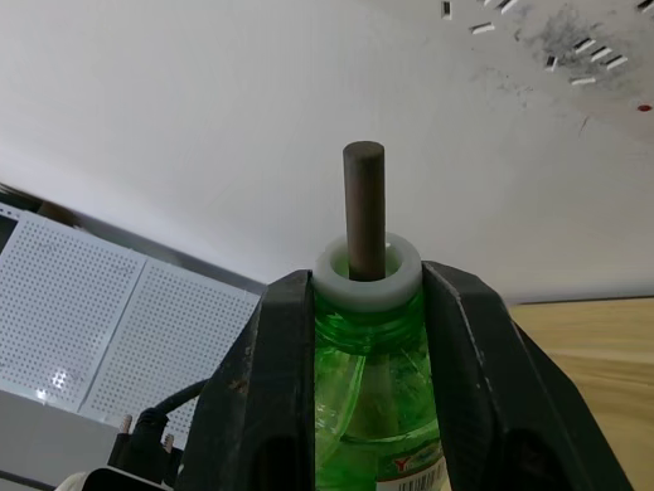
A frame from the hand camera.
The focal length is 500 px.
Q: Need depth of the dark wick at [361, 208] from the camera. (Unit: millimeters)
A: The depth is 87 millimeters.
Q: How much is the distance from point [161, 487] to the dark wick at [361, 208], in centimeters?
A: About 13.6 centimeters.
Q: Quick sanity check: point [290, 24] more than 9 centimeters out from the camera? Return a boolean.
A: true
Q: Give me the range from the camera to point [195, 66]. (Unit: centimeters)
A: Somewhere near 27.1 centimeters.
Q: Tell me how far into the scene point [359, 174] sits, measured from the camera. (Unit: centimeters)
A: I'd estimate 8.3 centimeters.
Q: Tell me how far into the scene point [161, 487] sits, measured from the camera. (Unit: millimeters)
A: Roughly 169 millimeters from the viewpoint.
